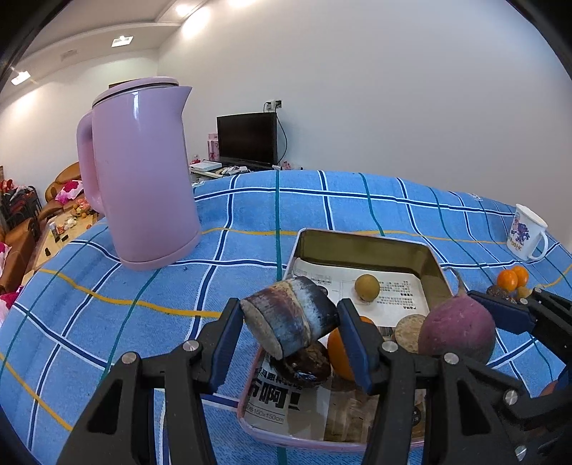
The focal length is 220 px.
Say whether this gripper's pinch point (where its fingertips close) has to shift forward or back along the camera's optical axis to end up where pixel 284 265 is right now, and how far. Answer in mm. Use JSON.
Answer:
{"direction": "forward", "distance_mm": 121}

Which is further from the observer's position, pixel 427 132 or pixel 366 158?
pixel 366 158

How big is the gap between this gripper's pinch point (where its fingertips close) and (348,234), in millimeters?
127

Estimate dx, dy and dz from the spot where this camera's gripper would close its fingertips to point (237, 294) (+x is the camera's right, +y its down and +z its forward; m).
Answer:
(-0.049, 0.012, 0.077)

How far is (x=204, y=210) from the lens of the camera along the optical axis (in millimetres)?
348

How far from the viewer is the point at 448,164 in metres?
1.001

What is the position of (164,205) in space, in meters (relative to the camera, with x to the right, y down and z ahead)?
(-0.146, -0.048, 0.226)

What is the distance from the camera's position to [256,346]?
0.160 metres

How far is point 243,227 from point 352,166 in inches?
52.59

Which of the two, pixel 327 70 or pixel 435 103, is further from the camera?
pixel 327 70

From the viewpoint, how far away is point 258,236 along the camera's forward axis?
30.2 centimetres

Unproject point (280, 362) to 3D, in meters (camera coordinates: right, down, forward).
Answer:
(-0.005, 0.071, 0.123)

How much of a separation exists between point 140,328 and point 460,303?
0.802 feet

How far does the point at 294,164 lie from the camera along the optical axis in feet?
5.677

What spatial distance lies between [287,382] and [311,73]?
5.876ft

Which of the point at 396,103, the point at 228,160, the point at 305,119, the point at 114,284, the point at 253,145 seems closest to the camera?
the point at 114,284

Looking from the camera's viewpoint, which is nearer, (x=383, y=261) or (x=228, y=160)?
(x=383, y=261)

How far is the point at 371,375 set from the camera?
0.213 feet

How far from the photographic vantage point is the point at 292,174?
1.218ft

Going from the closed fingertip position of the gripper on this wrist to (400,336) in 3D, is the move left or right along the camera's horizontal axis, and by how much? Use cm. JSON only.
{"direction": "right", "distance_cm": 8.1}

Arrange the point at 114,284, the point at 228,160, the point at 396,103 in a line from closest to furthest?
the point at 114,284 < the point at 396,103 < the point at 228,160

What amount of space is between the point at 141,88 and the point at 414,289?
0.370 meters

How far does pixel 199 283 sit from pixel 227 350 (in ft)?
0.485

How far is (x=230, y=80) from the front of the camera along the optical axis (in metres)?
1.732

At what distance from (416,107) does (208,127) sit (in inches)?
87.40

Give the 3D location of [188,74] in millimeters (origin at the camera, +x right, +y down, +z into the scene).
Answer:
(-1344, -2323, 2052)

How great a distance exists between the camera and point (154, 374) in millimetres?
60
